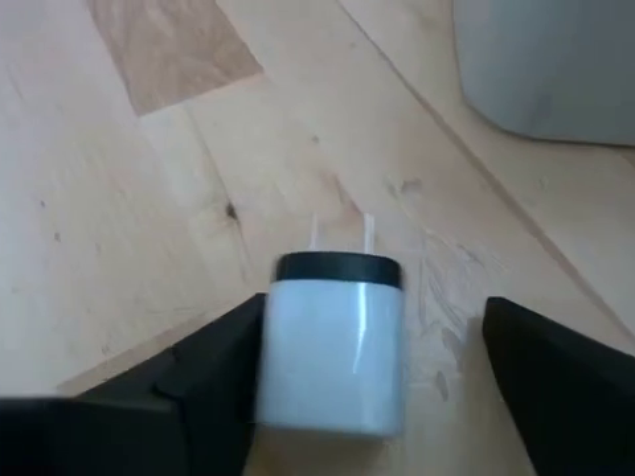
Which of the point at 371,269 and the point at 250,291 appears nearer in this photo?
the point at 371,269

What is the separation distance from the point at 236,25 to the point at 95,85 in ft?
0.182

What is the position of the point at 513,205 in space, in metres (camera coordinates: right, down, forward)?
(0.060, -0.010, 0.127)

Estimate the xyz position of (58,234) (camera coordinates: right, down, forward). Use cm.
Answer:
(-7.2, -0.1, 12.3)

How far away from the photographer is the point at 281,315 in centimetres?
8.2

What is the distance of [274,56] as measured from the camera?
0.157 metres

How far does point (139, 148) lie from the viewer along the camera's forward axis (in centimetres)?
13.7

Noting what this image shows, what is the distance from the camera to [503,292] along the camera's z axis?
11.4 cm

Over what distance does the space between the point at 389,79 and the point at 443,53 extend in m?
0.026

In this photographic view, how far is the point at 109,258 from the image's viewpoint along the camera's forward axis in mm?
119

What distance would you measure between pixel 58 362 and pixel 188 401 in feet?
0.211

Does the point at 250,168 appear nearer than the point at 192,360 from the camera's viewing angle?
No

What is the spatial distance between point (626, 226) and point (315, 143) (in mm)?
99

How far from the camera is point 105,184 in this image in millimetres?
131

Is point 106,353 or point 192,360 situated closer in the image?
point 192,360

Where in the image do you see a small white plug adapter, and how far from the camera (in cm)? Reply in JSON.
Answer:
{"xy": [330, 336], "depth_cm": 7.8}

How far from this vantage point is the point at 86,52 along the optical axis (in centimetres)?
15.7

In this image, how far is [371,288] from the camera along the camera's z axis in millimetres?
82
